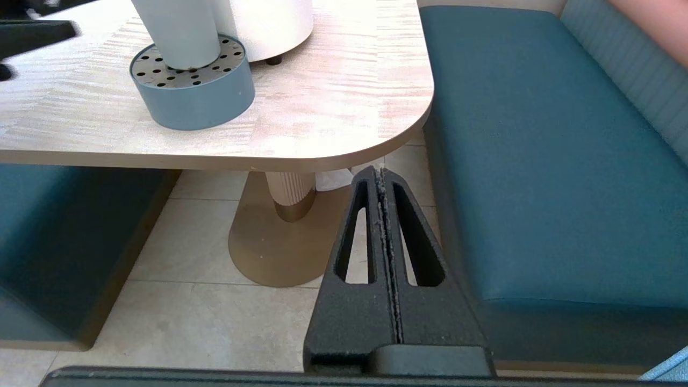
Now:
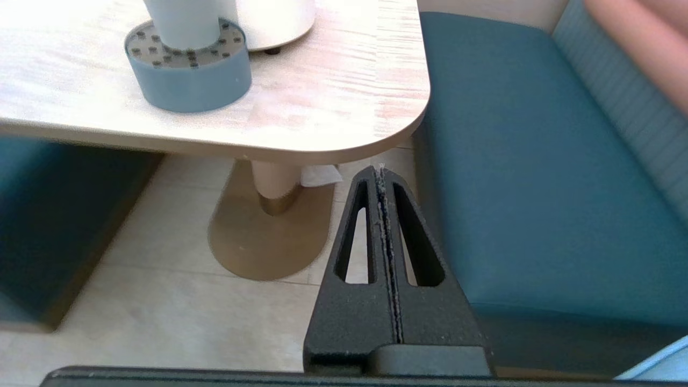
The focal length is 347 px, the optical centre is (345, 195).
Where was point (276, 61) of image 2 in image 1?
[278, 70]
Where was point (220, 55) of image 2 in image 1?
[222, 70]
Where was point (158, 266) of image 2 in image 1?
[182, 279]
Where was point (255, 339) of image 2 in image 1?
[281, 346]
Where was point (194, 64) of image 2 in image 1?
[197, 82]
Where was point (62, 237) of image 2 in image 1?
[89, 258]
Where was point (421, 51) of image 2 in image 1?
[422, 48]
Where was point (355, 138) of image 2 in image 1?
[360, 142]
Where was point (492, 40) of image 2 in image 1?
[497, 28]
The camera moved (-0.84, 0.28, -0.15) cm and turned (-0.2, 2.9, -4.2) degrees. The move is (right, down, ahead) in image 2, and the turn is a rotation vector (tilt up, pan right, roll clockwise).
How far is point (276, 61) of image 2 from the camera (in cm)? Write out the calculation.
Match in image 1: (278, 70)
Lens distortion: small
Without the rotation = (278, 70) rotated by (0.2, -2.9, 4.2) degrees = (269, 62)
Parallax in x = 269 − 276 = -7 px, too small to triangulate
Depth ≈ 43.6 cm
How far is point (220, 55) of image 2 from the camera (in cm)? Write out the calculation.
Match in image 1: (222, 70)
Lens distortion: small
Without the rotation = (222, 70) rotated by (0.2, -2.9, 4.2) degrees = (212, 57)
Parallax in x = 212 − 220 = -8 px, too small to triangulate
Depth ≈ 34.7 cm
